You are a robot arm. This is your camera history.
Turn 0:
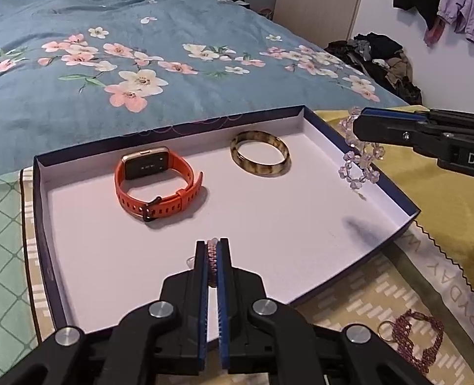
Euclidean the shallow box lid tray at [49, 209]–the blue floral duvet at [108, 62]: 44.8 cm.
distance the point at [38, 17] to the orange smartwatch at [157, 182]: 94.1 cm.
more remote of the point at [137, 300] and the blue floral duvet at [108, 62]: The blue floral duvet at [108, 62].
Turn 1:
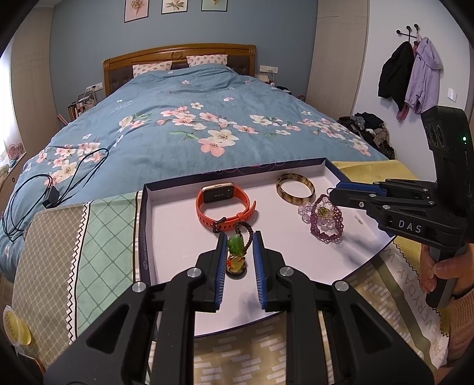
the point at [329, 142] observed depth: 63.3 cm.
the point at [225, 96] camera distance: 103.4 cm.
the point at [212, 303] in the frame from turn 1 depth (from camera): 6.1 cm.
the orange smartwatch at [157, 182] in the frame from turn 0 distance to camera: 25.7 cm.
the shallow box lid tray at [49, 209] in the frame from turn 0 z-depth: 21.2 cm.
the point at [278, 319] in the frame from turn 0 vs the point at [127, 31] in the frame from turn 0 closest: The point at [278, 319] in the frame from turn 0.
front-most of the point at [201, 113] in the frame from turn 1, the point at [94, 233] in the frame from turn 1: The point at [94, 233] in the frame from turn 1.
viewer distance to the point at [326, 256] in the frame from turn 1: 18.8 cm.
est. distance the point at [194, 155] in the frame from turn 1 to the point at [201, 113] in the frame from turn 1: 35.6 cm.
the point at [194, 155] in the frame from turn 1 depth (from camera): 43.5 cm.
